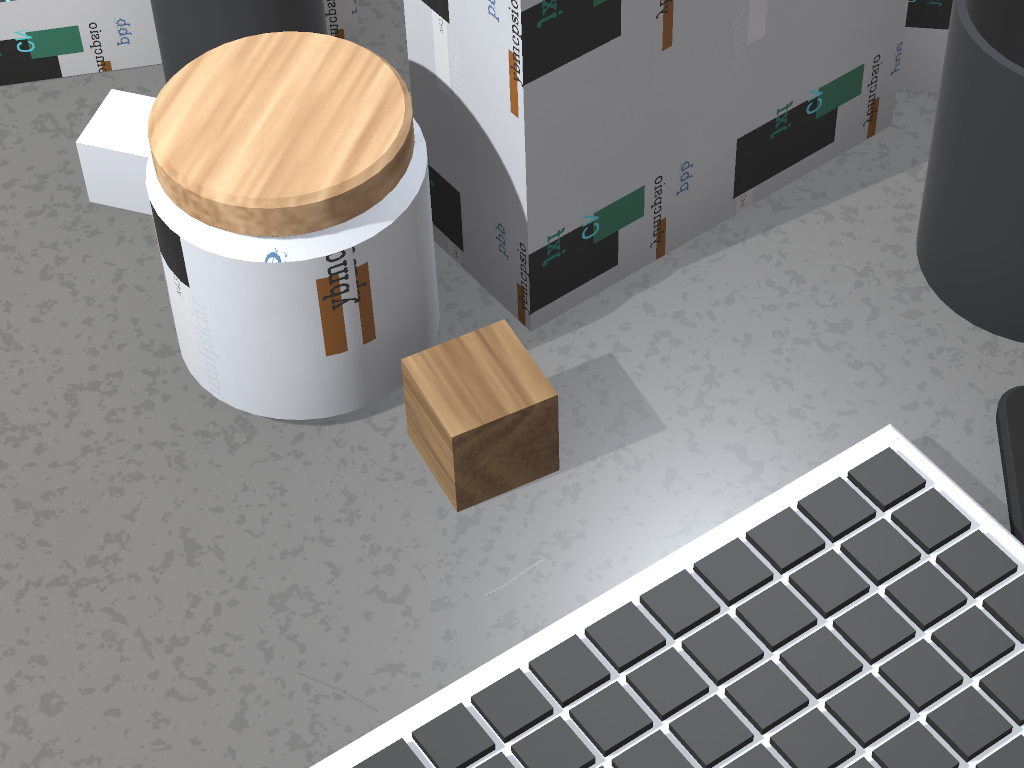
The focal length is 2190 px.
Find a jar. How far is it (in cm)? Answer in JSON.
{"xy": [293, 223], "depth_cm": 61.4}
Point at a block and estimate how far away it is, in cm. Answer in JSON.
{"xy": [481, 414], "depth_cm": 63.3}
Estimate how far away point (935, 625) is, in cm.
60.4
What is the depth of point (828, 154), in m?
0.747
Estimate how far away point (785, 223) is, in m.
0.732
